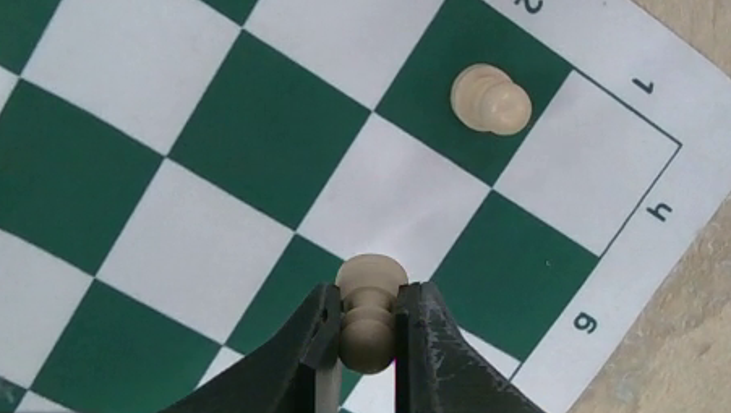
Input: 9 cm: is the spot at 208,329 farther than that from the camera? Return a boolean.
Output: True
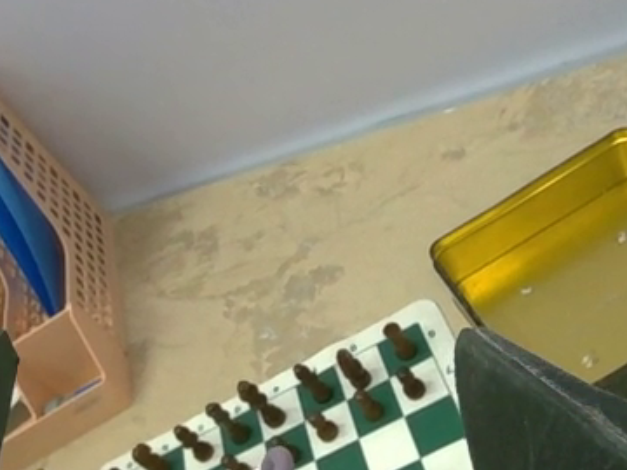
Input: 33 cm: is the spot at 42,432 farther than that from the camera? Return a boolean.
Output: True
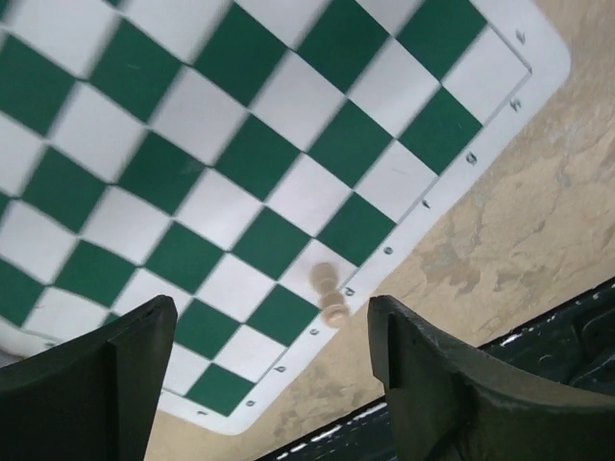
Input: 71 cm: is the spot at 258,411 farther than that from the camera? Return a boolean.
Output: False
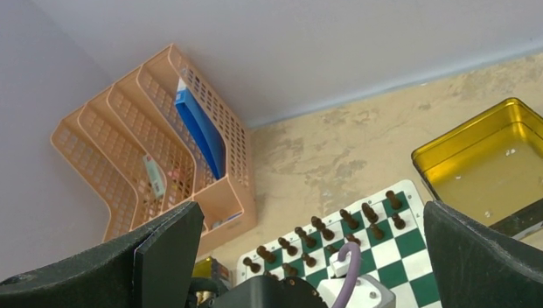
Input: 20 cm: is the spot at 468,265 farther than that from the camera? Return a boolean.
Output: False
